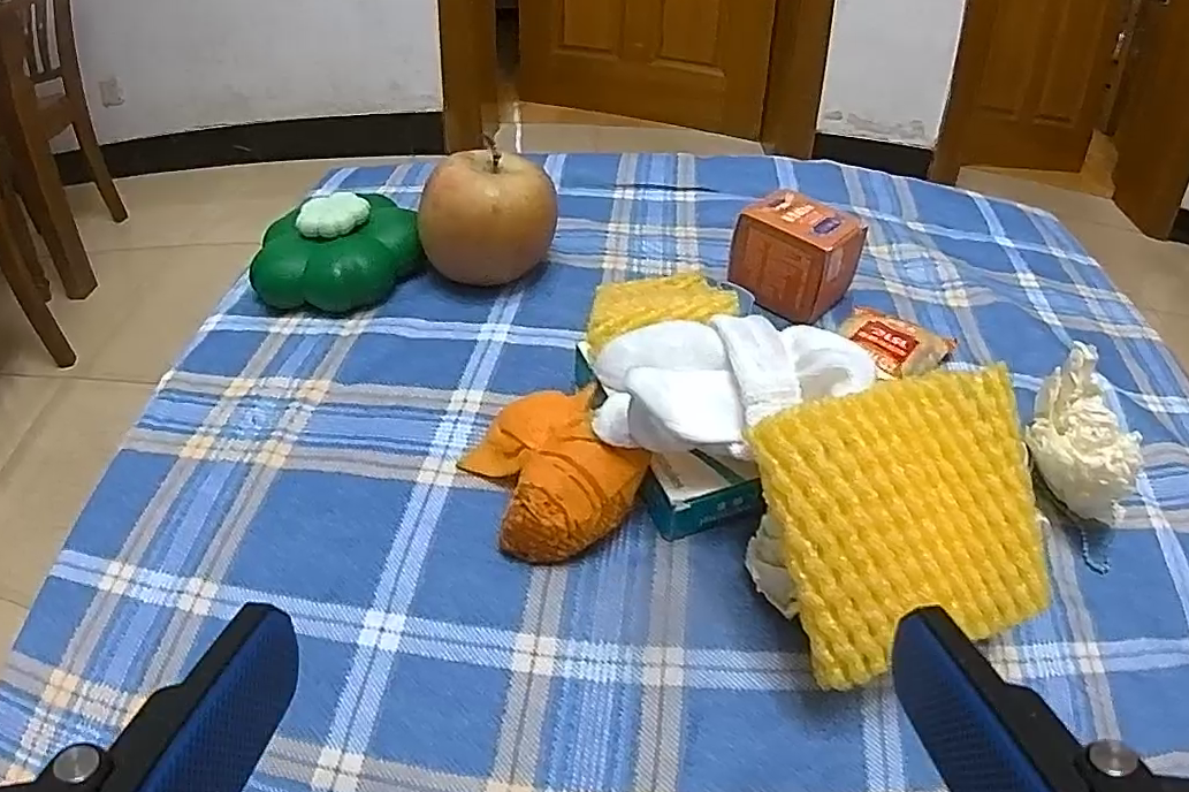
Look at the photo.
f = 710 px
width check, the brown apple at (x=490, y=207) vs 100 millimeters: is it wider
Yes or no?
no
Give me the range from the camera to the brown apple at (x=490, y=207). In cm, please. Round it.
31 centimeters
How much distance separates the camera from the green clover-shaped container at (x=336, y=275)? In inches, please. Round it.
12 inches
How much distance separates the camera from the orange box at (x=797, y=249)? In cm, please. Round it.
31 centimeters
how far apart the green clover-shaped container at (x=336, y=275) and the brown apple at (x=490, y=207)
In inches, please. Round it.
3 inches
